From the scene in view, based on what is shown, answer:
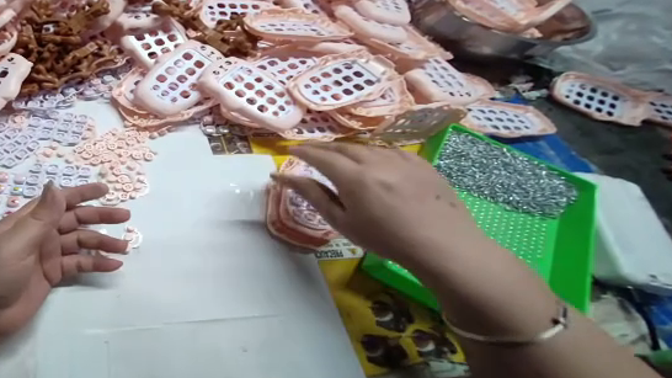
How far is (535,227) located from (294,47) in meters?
0.328

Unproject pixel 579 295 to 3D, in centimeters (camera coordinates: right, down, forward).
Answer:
(16.4, 10.6, 46.0)

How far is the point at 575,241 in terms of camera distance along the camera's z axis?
1.678 feet

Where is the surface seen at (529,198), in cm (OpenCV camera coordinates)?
(16.4, 0.8, 53.5)

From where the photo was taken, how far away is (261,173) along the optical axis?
40.8 centimetres

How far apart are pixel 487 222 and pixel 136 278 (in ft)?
1.136

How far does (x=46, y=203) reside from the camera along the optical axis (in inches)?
7.26

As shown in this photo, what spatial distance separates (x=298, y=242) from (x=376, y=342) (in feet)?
0.356

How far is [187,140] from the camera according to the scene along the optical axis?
14.89 inches

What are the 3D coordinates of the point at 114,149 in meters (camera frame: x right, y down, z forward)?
(-0.186, -0.046, 0.328)

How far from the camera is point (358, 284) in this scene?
0.396 metres

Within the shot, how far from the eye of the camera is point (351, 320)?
1.248 feet

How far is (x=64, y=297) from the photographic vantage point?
252mm

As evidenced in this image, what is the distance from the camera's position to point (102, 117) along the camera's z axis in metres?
0.337

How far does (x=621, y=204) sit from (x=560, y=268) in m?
0.140

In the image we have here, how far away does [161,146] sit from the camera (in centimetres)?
35.9
